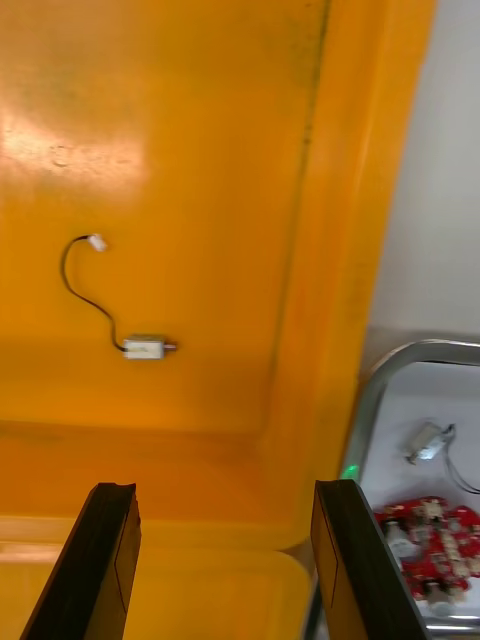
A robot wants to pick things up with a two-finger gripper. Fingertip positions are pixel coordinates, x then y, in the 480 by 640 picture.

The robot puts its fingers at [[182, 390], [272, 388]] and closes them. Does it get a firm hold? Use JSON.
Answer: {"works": false, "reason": "misses"}

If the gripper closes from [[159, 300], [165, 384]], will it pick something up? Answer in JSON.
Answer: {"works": true}

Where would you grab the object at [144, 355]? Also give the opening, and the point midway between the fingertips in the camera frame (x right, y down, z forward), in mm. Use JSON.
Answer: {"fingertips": [[147, 317], [149, 370]], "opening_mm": 32, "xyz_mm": [-46, 19, 222]}

